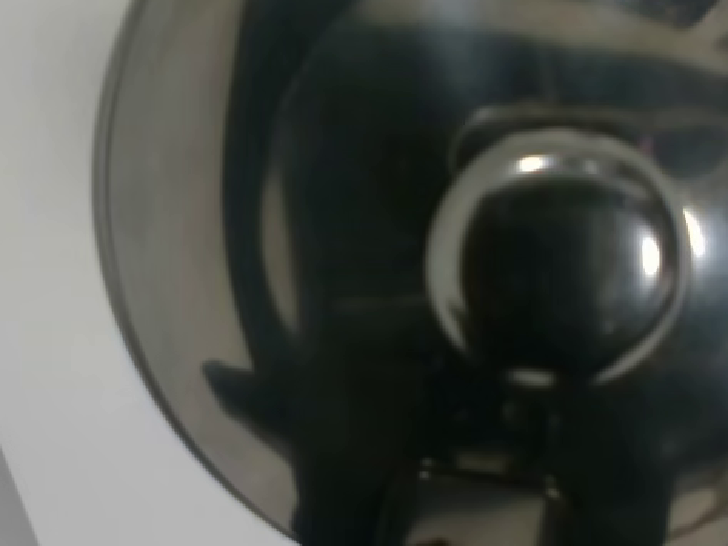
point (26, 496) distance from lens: 14.5 in
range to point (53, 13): 10.1 in
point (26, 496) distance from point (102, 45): 7.7 in
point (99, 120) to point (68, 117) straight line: 0.6 in
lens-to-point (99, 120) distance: 10.2 in
